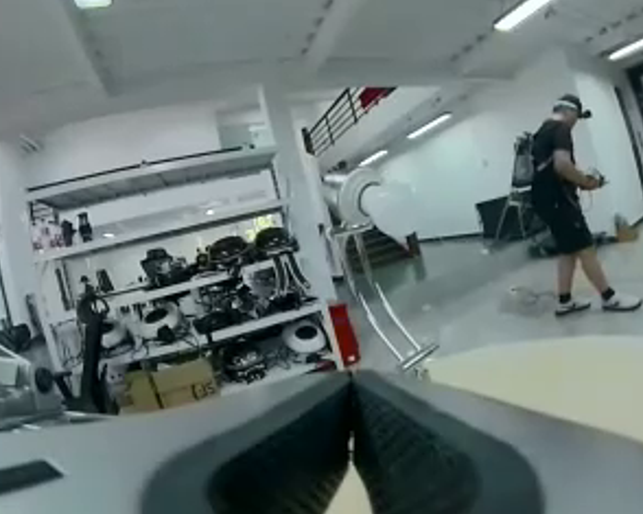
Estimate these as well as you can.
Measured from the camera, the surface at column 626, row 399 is 0.410 m away.
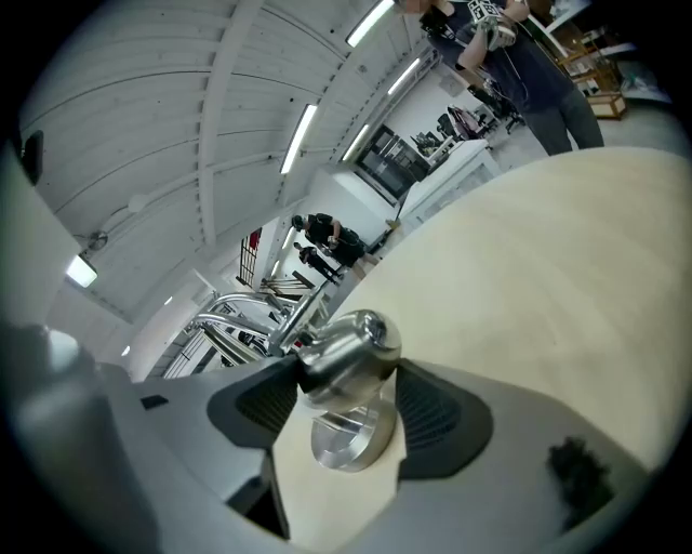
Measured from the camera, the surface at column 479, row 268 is 0.207 m away.
